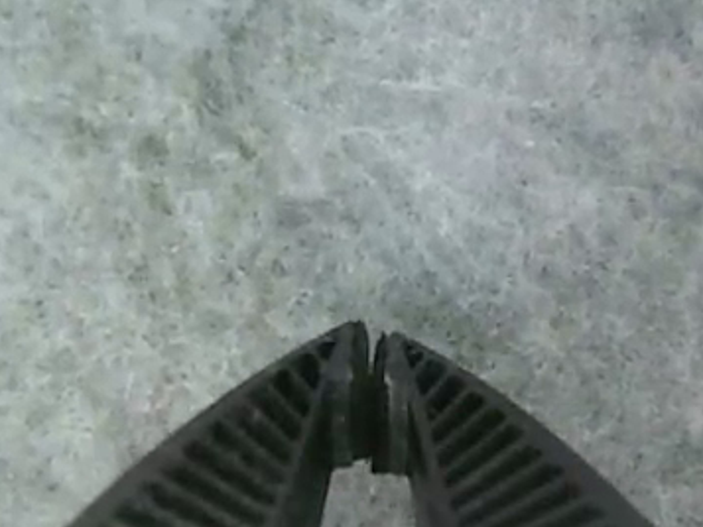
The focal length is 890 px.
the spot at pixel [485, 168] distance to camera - 6 inches
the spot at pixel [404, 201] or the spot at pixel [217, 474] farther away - the spot at pixel [404, 201]
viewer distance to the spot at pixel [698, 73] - 6 inches
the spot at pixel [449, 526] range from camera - 4 inches
